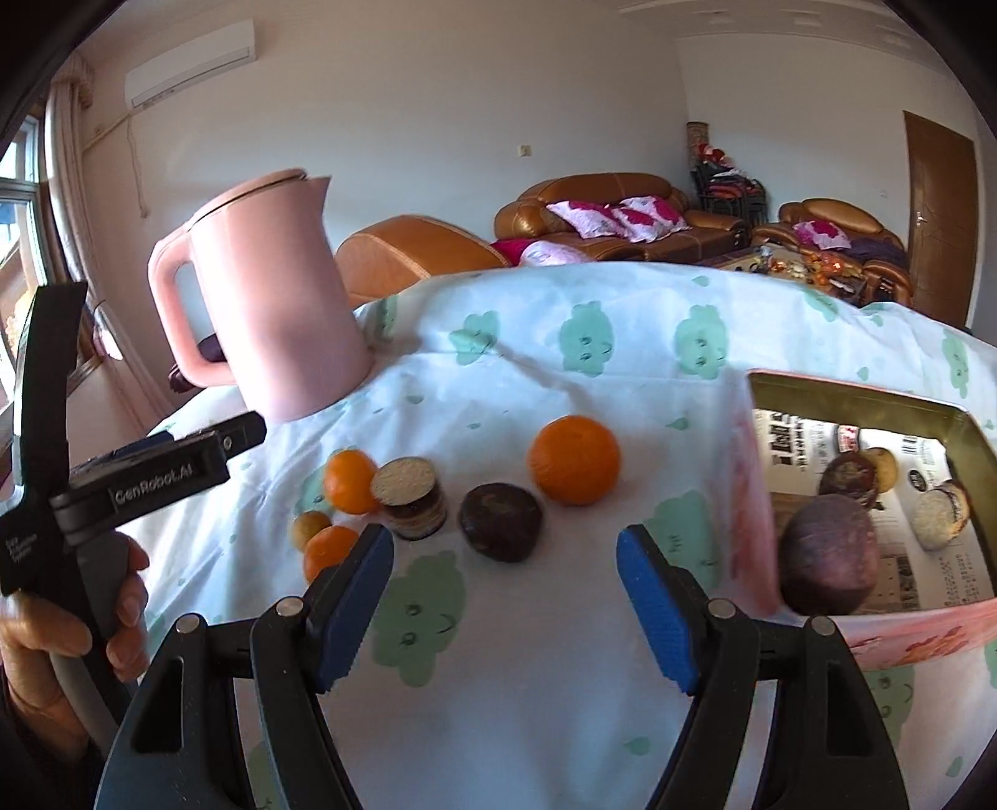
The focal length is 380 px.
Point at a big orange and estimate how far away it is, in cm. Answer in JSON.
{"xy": [572, 457], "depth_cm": 17.7}
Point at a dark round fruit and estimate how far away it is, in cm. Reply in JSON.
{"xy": [500, 516], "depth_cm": 16.5}
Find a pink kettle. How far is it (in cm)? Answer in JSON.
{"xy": [296, 349], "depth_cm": 28.7}
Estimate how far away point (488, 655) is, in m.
0.132
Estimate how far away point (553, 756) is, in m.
0.095
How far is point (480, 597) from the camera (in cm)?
15.5
